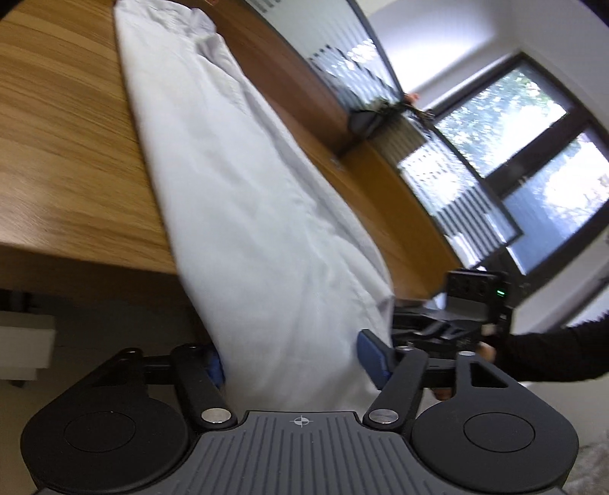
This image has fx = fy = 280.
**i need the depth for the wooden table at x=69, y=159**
It's about 2.8 inches away.

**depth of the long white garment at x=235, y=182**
Roughly 5.2 inches from the viewpoint.

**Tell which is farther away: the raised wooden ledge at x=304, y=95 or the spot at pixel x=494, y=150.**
Probably the spot at pixel x=494, y=150.

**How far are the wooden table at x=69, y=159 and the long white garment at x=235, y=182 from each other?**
roughly 3.1 inches

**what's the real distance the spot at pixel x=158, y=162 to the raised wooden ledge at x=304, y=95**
Best guess: 25.1 inches.

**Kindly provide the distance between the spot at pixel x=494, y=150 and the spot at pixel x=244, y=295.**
Around 73.3 inches.

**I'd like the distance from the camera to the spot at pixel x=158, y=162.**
Somewhere near 4.2 inches.

